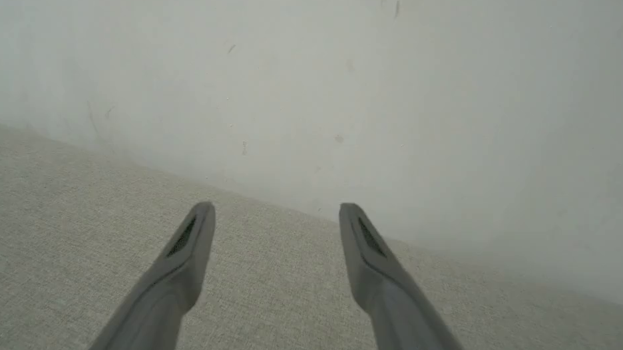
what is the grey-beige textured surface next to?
It's next to a pale, scuffed wall.
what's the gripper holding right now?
Nothing, it's empty.
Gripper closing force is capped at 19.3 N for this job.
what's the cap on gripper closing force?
19.3 N
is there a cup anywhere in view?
No, there's no cup in view.
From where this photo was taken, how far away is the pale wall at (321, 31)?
357 mm, roughly.
